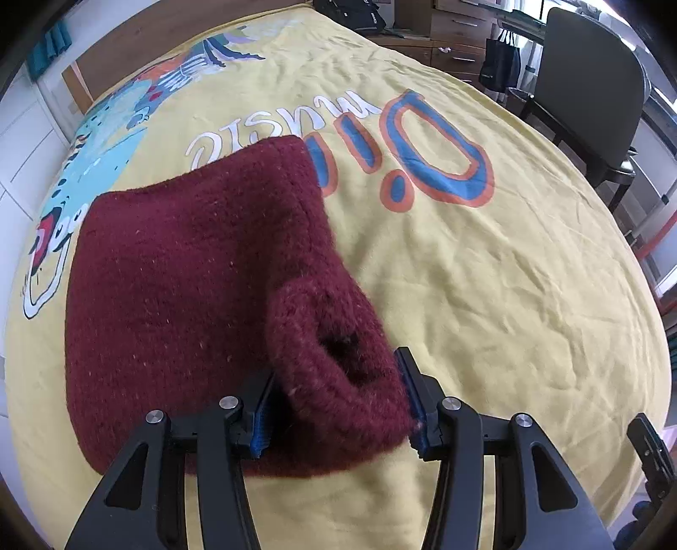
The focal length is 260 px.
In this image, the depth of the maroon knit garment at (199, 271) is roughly one hundred forty-five millimetres.
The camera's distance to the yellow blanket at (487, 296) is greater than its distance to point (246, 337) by twenty-five millimetres.
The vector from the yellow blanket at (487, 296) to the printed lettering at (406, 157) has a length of one hundred forty-nine millimetres.
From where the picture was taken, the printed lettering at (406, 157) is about two hundred twenty-one millimetres away.
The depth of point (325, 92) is three hundred two millimetres.
